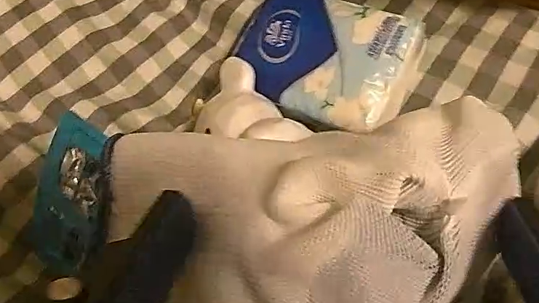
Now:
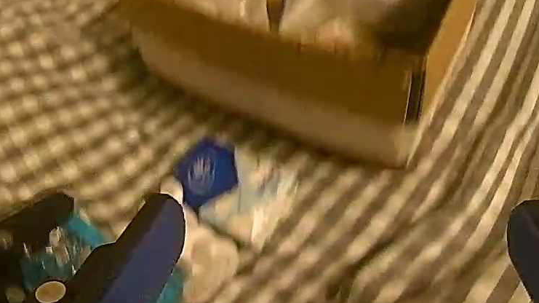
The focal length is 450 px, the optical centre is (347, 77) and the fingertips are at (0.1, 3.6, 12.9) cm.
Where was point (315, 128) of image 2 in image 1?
out of view
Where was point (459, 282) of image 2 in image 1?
out of view
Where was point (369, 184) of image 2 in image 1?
[530, 29]
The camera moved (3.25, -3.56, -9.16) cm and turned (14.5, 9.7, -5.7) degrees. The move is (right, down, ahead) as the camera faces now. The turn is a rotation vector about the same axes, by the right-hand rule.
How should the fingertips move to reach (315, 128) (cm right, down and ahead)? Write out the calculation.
Match in image 1: out of view, so can't triangulate
Estimated depth ≈ 28.0 cm
Right of the camera = (x - centre x) · depth / focal length = (315 - 347) · 28.0 / 450 = -2.0 cm
Down from the camera = (y - centre y) · depth / focal length = (128 - 77) · 28.0 / 450 = 3.2 cm
From the fingertips = (right, down, depth) - fingertips = (-2.0, 3.2, 28.0) - (0.1, 3.6, 12.9) = (-2.1, -0.4, 15.1) cm
Between the fingers? no
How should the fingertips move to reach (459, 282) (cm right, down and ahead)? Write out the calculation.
Match in image 1: out of view, so can't triangulate
Estimated depth ≈ 20.1 cm
Right of the camera ≈ 5.5 cm
Down from the camera ≈ 10.1 cm
From the fingertips = (right, down, depth) - fingertips = (5.5, 10.1, 20.1) - (0.1, 3.6, 12.9) = (5.4, 6.5, 7.2) cm
Between the fingers? no
